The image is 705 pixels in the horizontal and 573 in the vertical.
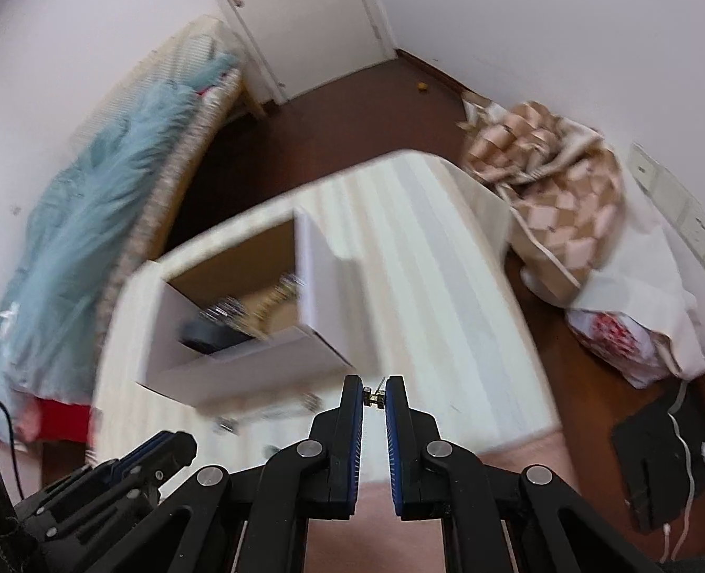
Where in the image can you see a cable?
(688, 462)

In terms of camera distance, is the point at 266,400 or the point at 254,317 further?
the point at 254,317

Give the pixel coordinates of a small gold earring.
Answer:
[374, 395]

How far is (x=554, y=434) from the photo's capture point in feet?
0.538

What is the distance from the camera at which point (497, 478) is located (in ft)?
0.211

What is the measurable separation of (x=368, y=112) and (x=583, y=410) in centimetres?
154.6

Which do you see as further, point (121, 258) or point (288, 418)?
point (121, 258)

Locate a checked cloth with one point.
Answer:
[559, 193]

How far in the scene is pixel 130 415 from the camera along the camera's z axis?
0.315 meters

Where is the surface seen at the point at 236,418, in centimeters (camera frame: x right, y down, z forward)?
(-10.5, 11.6, 25.9)

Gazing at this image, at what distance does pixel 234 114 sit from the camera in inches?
80.61

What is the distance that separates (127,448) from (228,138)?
7.455 feet

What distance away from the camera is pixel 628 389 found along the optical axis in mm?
455

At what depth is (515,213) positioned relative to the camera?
56.1 centimetres

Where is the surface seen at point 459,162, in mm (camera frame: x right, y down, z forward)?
(361, -434, 1021)

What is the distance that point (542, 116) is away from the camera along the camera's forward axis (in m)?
0.571

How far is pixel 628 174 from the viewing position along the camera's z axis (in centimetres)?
45.9

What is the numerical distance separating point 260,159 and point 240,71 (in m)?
0.716

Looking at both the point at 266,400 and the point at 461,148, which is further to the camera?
the point at 461,148

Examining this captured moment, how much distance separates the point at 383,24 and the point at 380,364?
7.858ft
